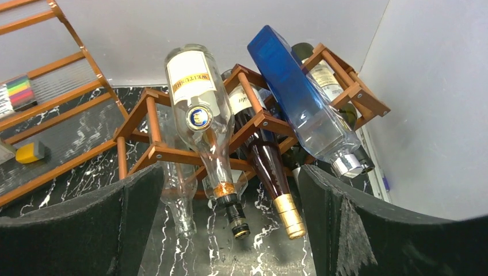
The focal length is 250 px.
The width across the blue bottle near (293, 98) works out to 6.8 cm.
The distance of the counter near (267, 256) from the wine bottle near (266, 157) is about 19.7 cm.
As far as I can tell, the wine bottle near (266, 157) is 40.5 cm from the camera.
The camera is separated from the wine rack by 34.2 cm.
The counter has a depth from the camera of 46.4 cm.
